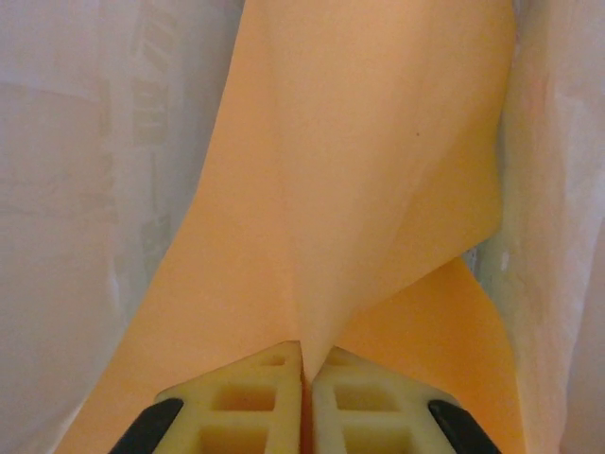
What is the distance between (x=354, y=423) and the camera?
0.06 m

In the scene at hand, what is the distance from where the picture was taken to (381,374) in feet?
0.24

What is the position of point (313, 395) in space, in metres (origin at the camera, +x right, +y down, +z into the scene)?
(0.002, 0.030, 0.067)

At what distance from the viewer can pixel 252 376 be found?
0.07 m

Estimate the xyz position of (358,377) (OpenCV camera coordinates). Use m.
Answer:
(0.011, 0.029, 0.072)

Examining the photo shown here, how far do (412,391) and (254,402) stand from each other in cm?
3.0

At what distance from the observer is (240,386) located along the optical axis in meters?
0.07

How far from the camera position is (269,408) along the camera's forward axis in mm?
71

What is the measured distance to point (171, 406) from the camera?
0.203ft

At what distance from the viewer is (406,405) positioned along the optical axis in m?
0.06

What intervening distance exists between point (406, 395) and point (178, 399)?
0.04m

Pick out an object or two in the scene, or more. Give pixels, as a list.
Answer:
- yellow paper sheet [359, 190]

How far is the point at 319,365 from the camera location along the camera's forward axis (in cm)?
7.6
